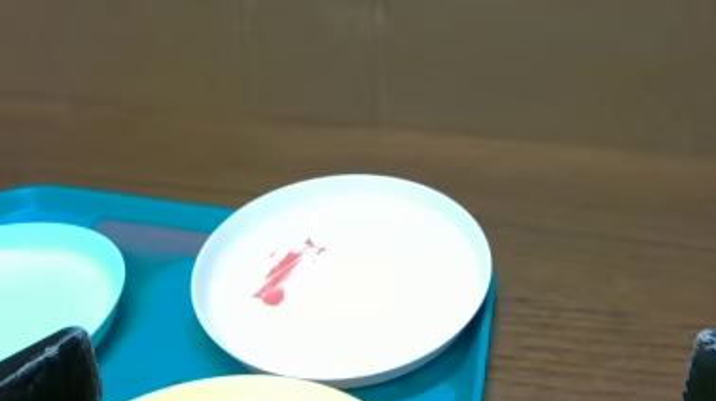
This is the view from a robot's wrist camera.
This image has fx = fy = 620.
How far in front of the tool tip does the plate located at (341, 275) sit along the gripper's pointing direction, ignoring sideways offset? I need it in cm. Format: JSON -> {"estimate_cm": 25.9}
The gripper needs to line up with the plate located at (341, 275); what side-to-side move does that take? I need it in cm. Format: JSON Positive means left. -> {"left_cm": 3.2}
